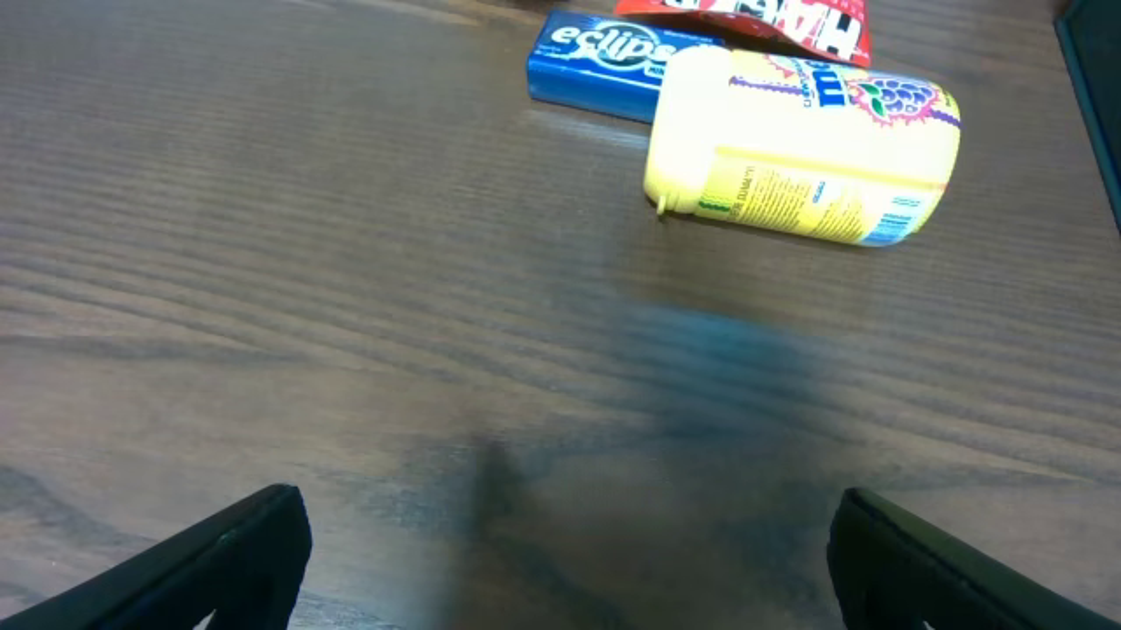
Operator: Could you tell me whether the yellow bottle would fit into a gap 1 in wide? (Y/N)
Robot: N.
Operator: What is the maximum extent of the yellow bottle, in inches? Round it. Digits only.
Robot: 4
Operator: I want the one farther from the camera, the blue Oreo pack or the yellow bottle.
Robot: blue Oreo pack
